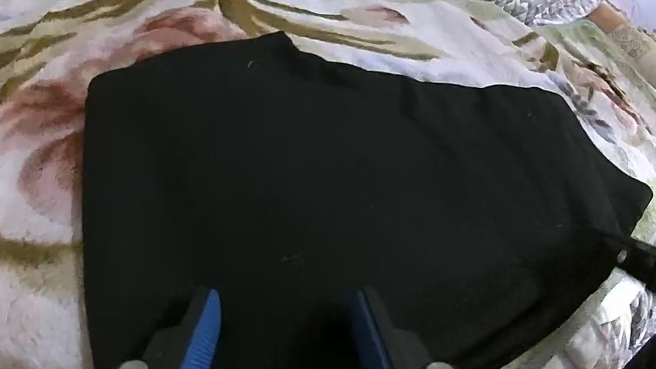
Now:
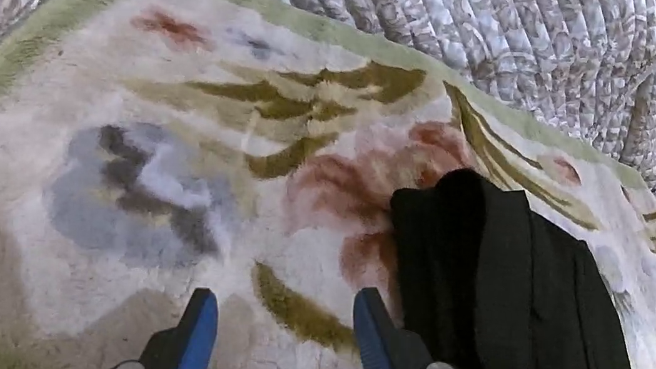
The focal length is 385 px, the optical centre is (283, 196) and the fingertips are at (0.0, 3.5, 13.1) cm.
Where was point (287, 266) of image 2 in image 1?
out of view
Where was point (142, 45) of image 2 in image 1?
out of view
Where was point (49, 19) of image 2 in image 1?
out of view
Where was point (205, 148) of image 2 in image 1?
out of view
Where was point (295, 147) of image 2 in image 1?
[0, 92]
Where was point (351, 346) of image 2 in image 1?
[10, 261]
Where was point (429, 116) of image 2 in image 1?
[164, 8]
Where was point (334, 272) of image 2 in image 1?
[10, 189]
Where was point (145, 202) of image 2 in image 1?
out of view
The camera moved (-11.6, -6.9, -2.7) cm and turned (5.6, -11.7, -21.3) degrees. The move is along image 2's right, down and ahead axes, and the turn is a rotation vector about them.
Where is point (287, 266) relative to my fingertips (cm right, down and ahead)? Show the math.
Same point in image 1: out of view, so can't triangulate
Estimated depth: about 19.0 cm
Right of the camera = (x - centre x) * depth / focal length = (287 - 283) * 19.0 / 385 = 0.2 cm
Down from the camera = (y - centre y) * depth / focal length = (266 - 196) * 19.0 / 385 = 3.5 cm
From the fingertips = (right, down, depth) - fingertips = (0.2, 3.5, 19.0) - (0.0, 3.5, 13.1) = (0.2, 0.0, 5.9) cm
Is that point where the fingertips would close? no
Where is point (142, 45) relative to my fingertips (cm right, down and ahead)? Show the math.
Same point in image 1: out of view, so can't triangulate
Estimated depth: about 24.5 cm
Right of the camera: about -10.0 cm
Down from the camera: about -10.7 cm
From the fingertips = (right, down, depth) - fingertips = (-10.0, -10.7, 24.5) - (0.0, 3.5, 13.1) = (-10.0, -14.2, 11.4) cm
Is that point where the fingertips would close? no
